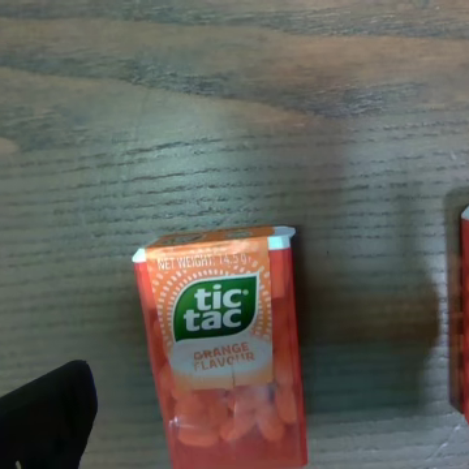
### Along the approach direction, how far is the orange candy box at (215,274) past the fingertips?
0.015 metres.

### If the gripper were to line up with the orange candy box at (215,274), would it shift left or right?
Left.

